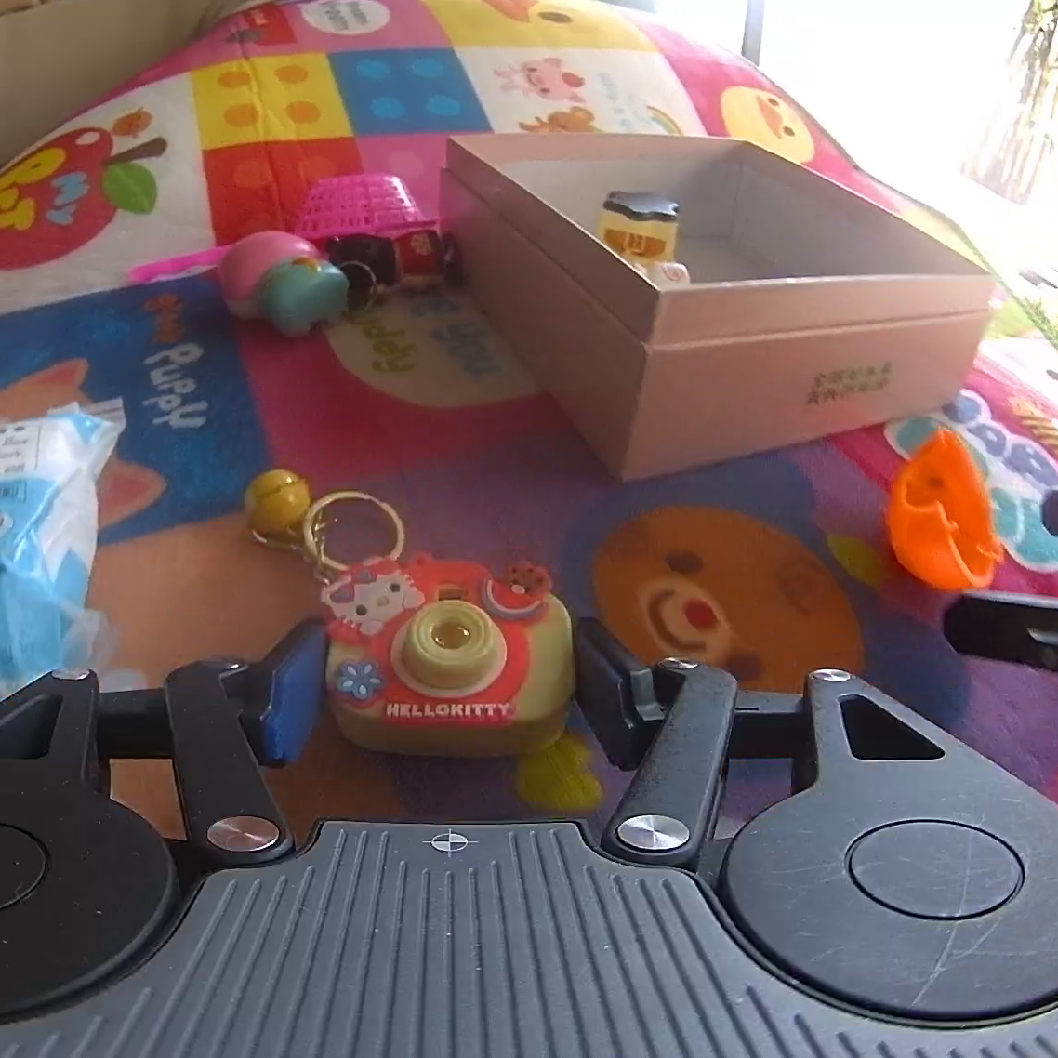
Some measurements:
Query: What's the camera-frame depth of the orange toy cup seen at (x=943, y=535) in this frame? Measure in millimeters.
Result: 166 millimeters
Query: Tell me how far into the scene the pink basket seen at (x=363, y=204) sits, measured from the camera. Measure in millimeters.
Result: 326 millimeters
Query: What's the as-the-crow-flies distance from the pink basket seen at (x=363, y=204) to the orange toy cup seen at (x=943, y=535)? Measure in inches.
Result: 11.3 inches
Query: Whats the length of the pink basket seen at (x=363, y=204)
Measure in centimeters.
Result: 5.6 centimeters
